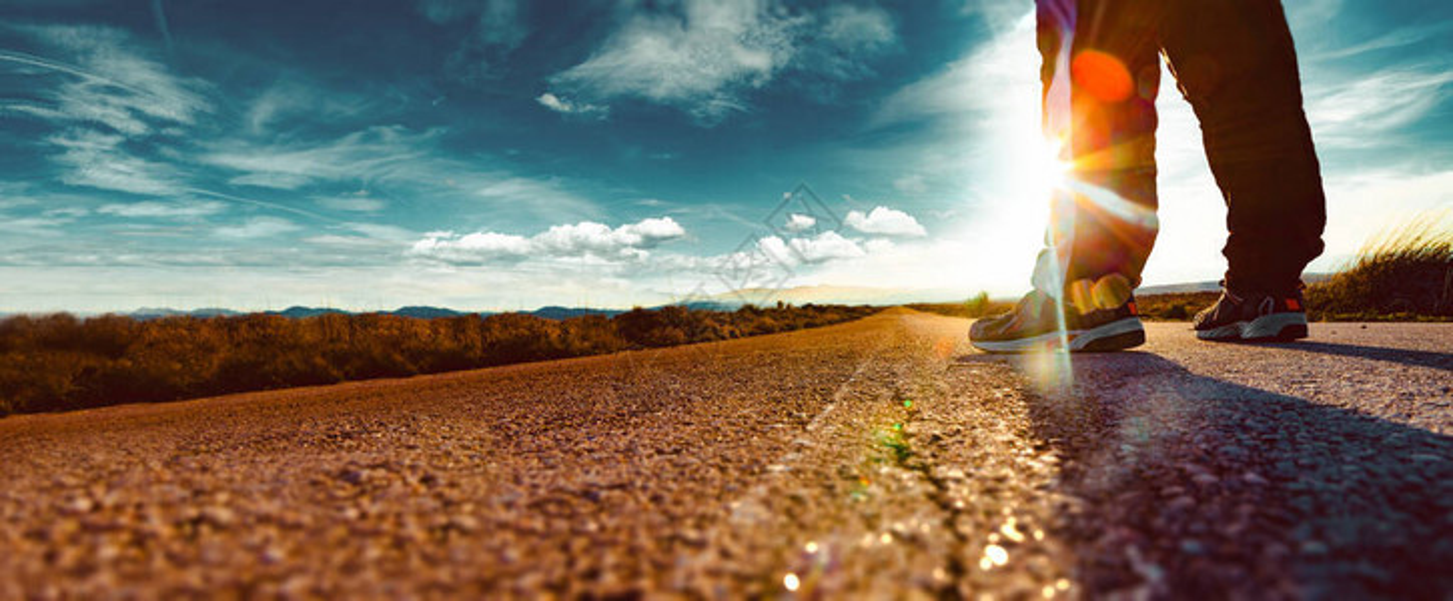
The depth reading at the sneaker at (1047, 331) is 108 cm.
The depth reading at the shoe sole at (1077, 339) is 106 cm.
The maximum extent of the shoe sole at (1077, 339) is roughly 27 cm.
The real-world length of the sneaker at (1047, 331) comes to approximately 28 cm.
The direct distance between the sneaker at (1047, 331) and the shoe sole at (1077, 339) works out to 4 cm.
